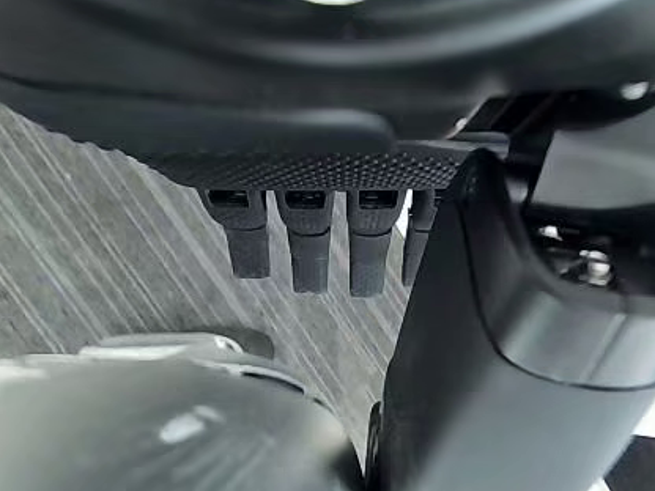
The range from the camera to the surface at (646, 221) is 62 mm.
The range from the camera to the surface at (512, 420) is 64 mm.
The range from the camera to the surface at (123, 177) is 597 mm.
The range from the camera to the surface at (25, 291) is 556 mm.
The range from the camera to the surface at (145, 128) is 68 mm.
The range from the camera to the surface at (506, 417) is 64 mm.
